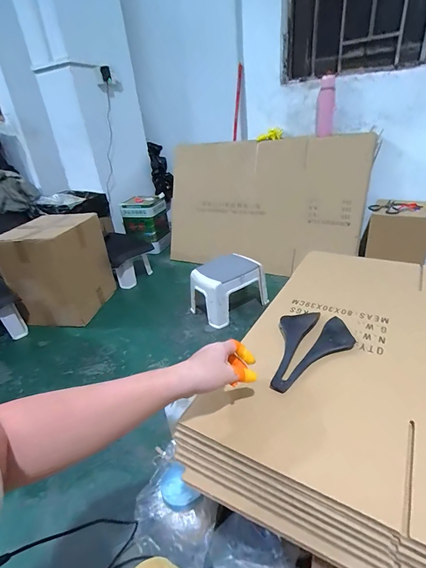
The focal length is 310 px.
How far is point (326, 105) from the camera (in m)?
1.502
